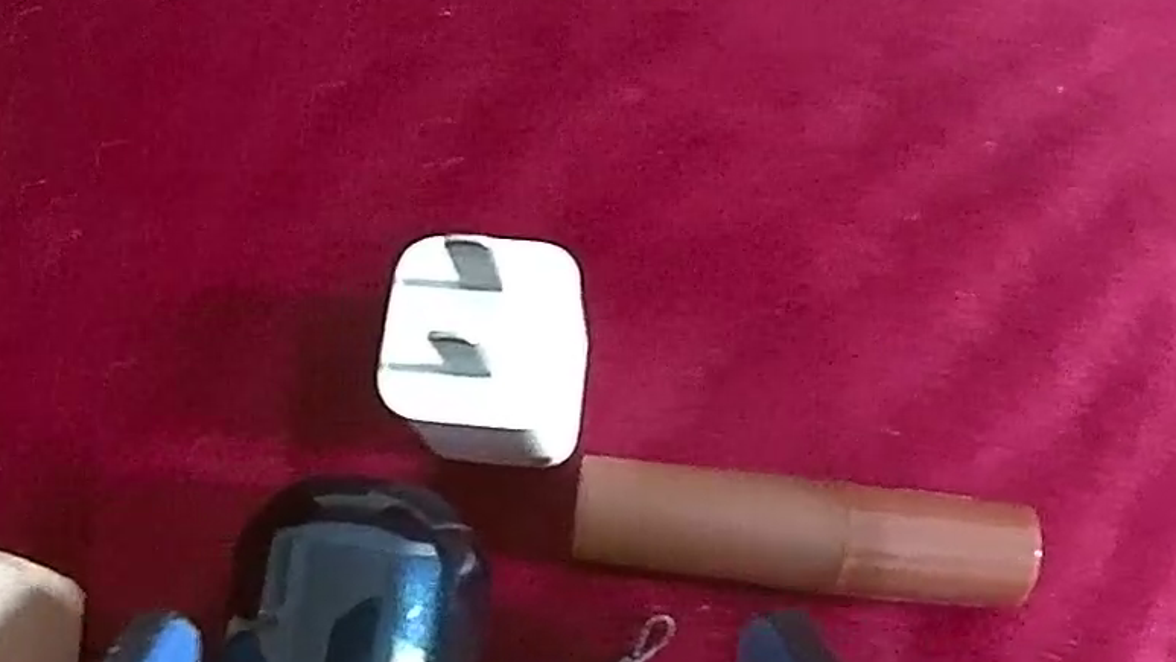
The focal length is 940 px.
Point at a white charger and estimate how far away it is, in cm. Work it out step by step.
Pixel: (479, 367)
Edges: (382, 339), (586, 359)
Apparent span = √((586 − 382)² + (359 − 339)²) = 205 px
Actual span ≈ 2.9 cm
Depth = focal length × actual span / apparent span = 940 × 2.9 / 205 = 13.3 cm
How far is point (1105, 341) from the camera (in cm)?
14.4
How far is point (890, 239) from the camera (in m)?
0.155
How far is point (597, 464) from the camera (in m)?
0.135
